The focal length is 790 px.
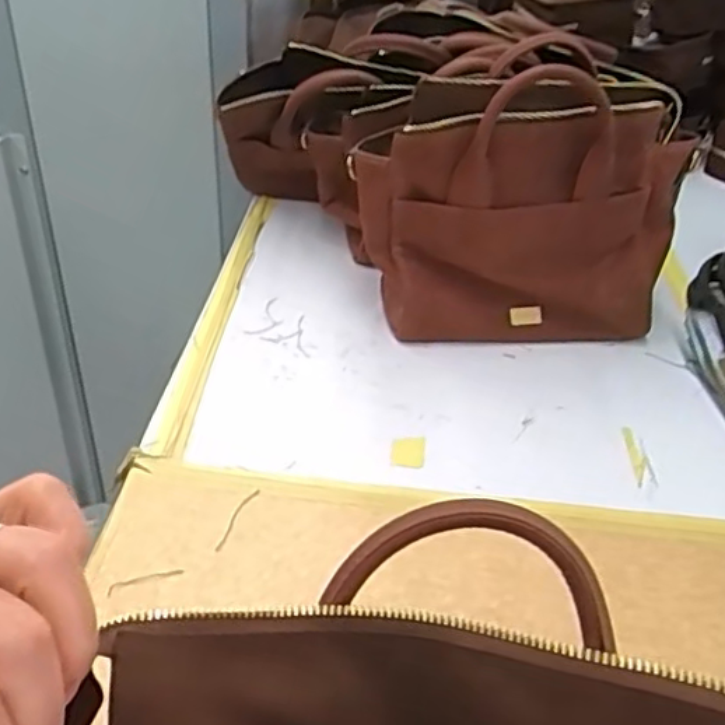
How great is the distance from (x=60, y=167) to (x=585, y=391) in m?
0.651

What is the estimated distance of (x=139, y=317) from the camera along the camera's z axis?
3.254ft

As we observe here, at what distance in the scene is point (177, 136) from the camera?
0.892 metres

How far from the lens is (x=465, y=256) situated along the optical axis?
0.661 meters

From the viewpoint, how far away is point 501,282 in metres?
0.675

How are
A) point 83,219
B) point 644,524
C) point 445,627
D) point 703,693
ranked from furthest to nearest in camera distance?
point 83,219, point 644,524, point 445,627, point 703,693

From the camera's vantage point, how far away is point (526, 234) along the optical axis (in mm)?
653

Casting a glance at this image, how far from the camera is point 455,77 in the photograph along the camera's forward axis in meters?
0.678

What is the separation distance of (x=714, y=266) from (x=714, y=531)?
1.098 ft

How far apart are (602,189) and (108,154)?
56.9 centimetres

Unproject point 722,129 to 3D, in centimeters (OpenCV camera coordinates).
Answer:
(45.0, -29.1, 98.4)

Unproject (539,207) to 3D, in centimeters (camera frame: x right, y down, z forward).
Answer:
(14.4, -12.5, 63.9)

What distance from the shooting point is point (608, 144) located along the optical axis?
627 millimetres

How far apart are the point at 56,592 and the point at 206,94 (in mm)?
746

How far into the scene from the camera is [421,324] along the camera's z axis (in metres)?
0.685

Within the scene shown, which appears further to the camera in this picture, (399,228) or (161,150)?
(161,150)

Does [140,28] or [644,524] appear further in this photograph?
[140,28]

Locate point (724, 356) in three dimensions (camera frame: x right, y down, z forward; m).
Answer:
(0.300, -0.005, 0.657)

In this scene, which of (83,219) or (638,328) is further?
(83,219)

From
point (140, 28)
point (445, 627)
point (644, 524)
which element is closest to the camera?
point (445, 627)

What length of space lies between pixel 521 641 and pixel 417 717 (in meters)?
0.044

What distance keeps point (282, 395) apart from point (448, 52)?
0.340 meters

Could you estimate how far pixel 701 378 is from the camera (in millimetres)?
667
